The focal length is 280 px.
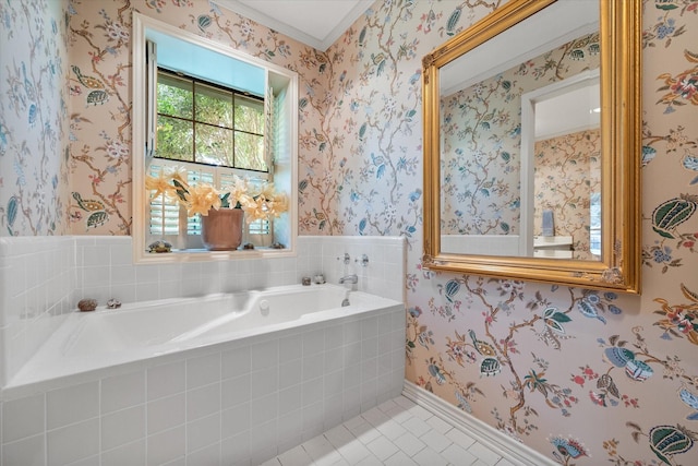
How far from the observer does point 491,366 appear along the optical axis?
1.26 meters

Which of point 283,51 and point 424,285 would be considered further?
point 283,51

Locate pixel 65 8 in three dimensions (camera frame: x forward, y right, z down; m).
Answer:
(1.41, -1.42, -1.13)

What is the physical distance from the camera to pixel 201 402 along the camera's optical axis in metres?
1.00

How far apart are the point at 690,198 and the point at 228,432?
1679 mm

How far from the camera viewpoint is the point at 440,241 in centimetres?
147

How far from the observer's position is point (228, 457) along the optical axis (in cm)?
106

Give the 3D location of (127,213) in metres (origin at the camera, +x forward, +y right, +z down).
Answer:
(1.58, -1.25, -0.11)

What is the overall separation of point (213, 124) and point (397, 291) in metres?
1.82

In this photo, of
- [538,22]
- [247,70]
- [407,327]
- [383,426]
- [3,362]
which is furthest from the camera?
[247,70]

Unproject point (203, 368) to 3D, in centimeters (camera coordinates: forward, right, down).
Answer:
(101, -53, 49)

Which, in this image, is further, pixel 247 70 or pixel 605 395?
pixel 247 70

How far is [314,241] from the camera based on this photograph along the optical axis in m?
2.26

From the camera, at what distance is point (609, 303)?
3.06 feet

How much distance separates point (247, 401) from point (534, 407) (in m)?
1.14

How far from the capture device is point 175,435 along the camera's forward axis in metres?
0.96

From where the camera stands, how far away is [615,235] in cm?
90

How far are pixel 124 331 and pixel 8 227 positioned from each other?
2.76 feet

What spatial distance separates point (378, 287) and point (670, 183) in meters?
1.33

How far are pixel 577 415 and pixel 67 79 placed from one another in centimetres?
268

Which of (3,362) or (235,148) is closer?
(3,362)

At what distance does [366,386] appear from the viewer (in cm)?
147

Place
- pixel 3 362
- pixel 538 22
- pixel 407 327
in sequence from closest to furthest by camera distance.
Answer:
pixel 3 362
pixel 538 22
pixel 407 327
